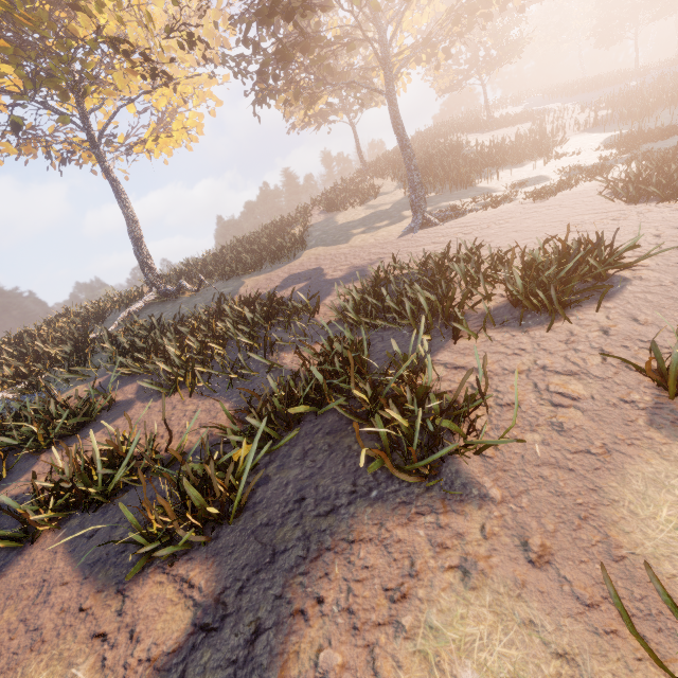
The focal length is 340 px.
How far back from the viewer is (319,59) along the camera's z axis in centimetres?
1491

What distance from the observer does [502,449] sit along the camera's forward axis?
173 inches

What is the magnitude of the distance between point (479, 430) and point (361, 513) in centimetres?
198

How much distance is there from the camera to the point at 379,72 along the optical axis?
1977cm

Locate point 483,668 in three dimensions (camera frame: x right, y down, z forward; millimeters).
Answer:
(1139, 2599, 2670)

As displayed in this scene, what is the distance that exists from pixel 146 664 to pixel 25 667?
1521mm

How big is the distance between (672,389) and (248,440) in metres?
5.99

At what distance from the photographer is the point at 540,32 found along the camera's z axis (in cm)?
5047

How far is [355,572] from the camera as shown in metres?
3.50

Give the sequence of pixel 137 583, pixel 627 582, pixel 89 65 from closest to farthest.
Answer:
pixel 627 582
pixel 137 583
pixel 89 65

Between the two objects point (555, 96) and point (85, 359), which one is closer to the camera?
point (85, 359)

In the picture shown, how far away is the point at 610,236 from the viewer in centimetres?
946

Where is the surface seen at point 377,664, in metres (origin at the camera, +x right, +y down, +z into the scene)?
(0.32, 2.71, 2.82)

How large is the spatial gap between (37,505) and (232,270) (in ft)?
49.8

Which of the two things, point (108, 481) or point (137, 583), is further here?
point (108, 481)

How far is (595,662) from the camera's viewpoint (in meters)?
2.58

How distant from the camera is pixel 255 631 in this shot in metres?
3.25

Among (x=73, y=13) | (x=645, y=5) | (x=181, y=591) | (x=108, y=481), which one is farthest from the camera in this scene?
(x=645, y=5)

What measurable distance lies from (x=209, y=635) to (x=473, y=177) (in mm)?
25643

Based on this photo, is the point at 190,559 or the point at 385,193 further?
the point at 385,193

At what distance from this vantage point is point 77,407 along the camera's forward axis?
9062mm

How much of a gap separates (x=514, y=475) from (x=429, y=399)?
144 cm

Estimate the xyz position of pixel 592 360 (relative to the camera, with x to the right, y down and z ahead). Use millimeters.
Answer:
(4070, 348, 5438)
